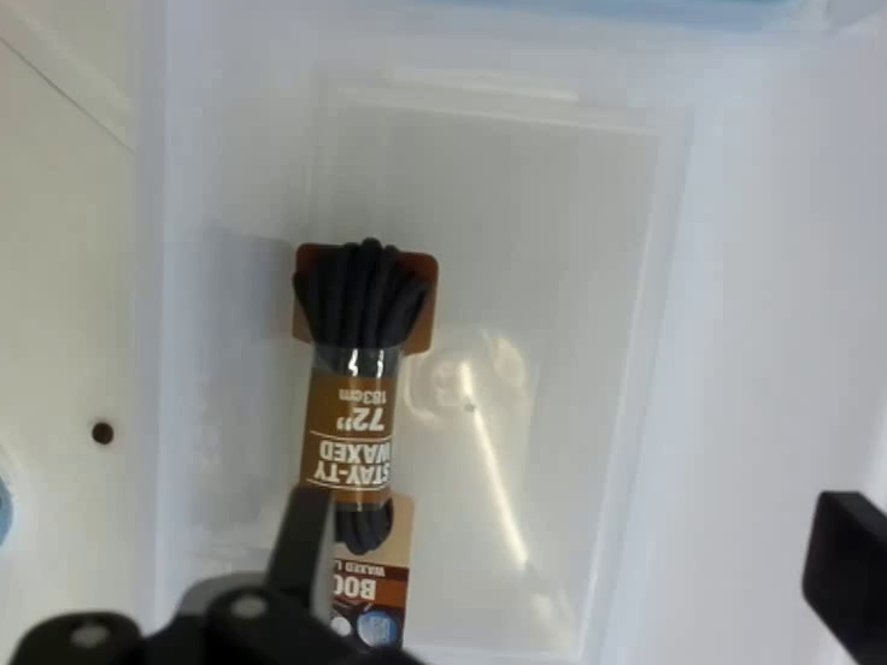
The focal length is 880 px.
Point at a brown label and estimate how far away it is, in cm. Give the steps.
Pixel: (344, 463)
Endpoints: (344, 502), (352, 377)
Size in the image = sqrt((352 - 344)^2 + (502 - 377)^2) = 125 px
True size ≈ 4.3 cm
Distance = focal length * true size / size in the image = 880 * 4.3 / 125 = 30.3 cm
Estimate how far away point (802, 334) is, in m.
0.314
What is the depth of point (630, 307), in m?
0.313
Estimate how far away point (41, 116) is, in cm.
30.1
